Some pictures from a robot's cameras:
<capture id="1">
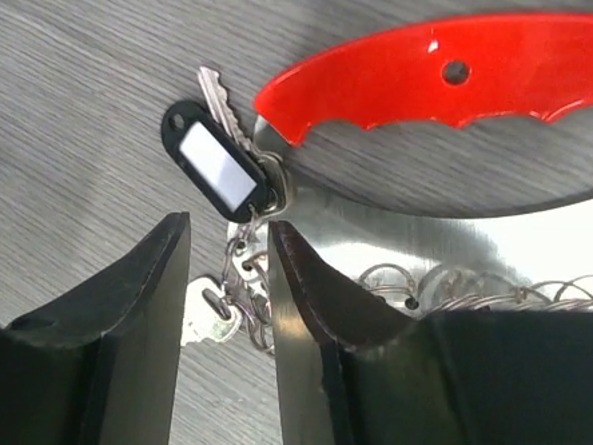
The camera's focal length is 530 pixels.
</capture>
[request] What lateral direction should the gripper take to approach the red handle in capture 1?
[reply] right
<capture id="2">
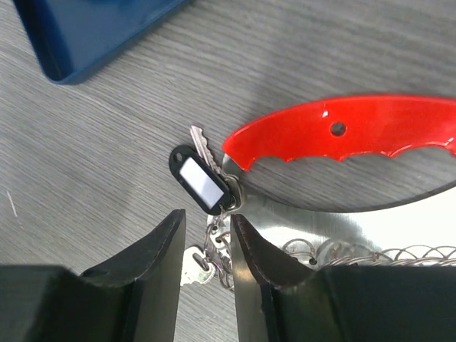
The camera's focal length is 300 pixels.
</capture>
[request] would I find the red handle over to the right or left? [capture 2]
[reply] right
